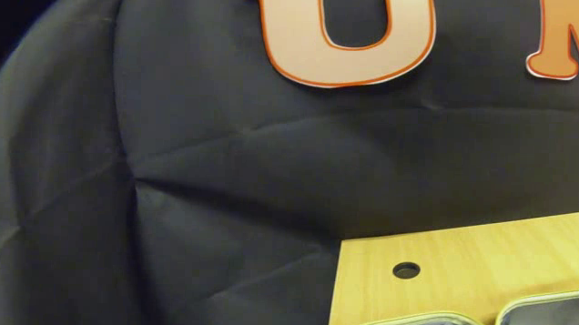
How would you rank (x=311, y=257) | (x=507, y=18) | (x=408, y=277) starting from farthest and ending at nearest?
(x=311, y=257)
(x=408, y=277)
(x=507, y=18)

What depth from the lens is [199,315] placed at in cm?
62.2

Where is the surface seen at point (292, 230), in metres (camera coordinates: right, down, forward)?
(0.004, 0.176, 0.659)

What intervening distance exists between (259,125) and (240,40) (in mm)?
188

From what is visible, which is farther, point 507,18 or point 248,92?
point 248,92

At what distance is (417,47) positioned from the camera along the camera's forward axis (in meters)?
0.418

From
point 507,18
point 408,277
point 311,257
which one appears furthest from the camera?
point 311,257

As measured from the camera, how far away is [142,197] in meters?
0.638

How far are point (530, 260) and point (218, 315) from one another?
737 millimetres

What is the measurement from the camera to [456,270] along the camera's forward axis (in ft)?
1.453

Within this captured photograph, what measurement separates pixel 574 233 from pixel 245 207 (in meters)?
0.770

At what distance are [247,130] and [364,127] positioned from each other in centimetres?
21.9

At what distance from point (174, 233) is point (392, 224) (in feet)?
1.686

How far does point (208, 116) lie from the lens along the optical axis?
0.559 metres

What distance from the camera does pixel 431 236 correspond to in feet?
1.904

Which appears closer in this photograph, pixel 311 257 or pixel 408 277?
pixel 408 277

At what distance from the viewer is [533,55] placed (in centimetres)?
32.6

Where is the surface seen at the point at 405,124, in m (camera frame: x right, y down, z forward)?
(0.204, -0.085, 0.498)

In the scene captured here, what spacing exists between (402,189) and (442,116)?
7.50 inches

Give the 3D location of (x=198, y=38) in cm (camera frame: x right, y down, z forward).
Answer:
(-19.4, -27.4, 50.1)

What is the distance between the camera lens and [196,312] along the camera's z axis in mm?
622

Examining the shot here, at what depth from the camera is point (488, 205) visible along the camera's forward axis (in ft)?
1.630

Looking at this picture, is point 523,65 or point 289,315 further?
point 289,315
